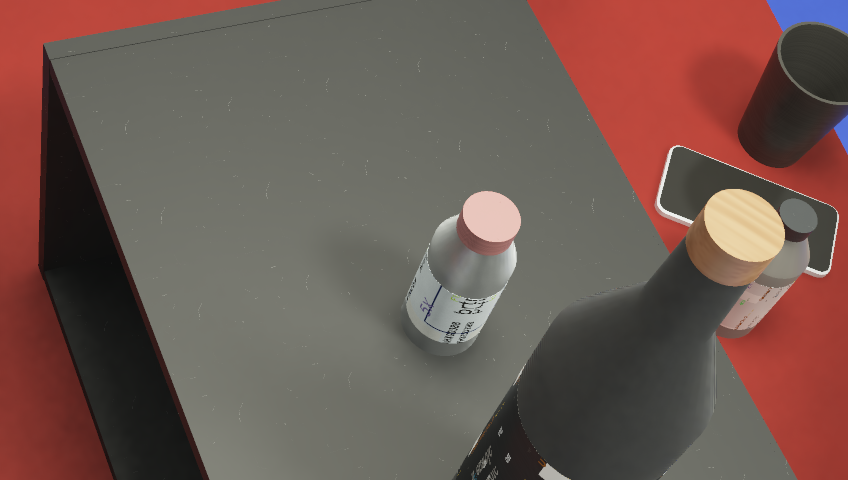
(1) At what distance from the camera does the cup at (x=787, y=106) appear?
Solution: around 120.1 cm
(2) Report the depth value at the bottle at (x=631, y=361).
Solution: around 55.8 cm
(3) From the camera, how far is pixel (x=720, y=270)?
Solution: around 50.6 cm
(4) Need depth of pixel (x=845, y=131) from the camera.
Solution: around 257.0 cm
